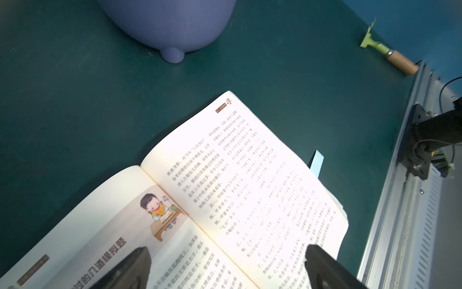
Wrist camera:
If the robot exchanged the positions of the book and the light blue sticky note, would the book appear on the left or right of the light blue sticky note?
=> right
Was the camera aimed too far right to have the light blue sticky note centred?
=> no
Dragging both straight at the camera, does the light blue sticky note reach it before the book?
=> no
